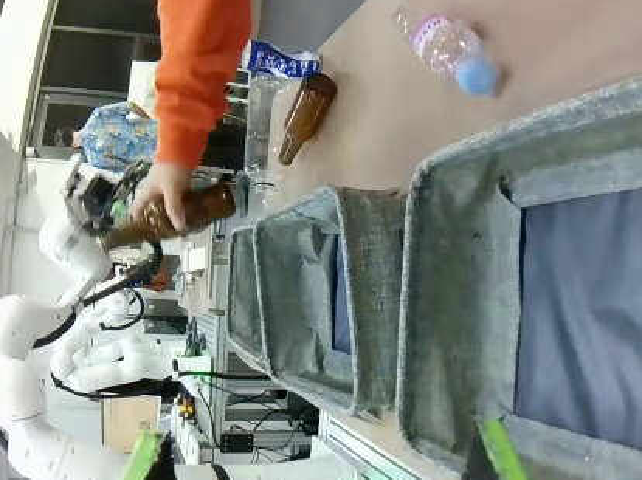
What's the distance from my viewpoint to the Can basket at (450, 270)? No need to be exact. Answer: Approx. 0.43 meters.
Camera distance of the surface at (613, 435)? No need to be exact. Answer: Approx. 0.30 meters.
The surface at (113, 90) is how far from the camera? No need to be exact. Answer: Approx. 4.93 meters.
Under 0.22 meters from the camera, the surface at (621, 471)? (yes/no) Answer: No.
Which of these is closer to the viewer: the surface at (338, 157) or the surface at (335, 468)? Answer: The surface at (338, 157).
